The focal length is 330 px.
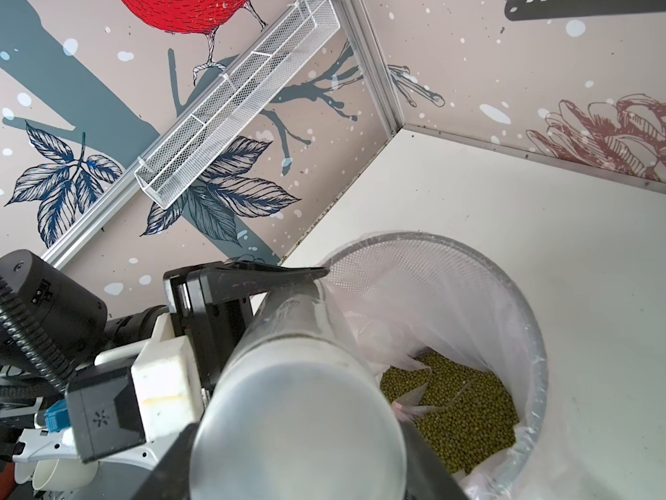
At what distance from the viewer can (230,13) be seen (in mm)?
587

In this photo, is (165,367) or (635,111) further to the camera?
(635,111)

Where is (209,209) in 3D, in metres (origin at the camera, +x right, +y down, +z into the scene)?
(-0.278, -0.084, 0.709)

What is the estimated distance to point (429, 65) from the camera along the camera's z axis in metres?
0.714

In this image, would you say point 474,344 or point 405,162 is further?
point 405,162

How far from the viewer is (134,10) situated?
0.500 m

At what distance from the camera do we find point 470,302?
36.8 cm

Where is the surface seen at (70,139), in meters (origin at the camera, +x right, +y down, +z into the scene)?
(-0.444, -0.174, 0.509)

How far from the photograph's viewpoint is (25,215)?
0.509m

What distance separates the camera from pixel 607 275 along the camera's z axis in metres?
0.505

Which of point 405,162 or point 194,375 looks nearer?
point 194,375

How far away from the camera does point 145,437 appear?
0.123 m

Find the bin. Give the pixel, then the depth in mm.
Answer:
[533, 369], 243 mm

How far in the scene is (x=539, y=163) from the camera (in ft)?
2.119

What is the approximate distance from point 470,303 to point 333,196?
0.598 m

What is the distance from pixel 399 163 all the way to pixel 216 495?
79.7 centimetres

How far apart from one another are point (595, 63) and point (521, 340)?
45.2 centimetres

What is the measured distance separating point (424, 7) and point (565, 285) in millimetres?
501
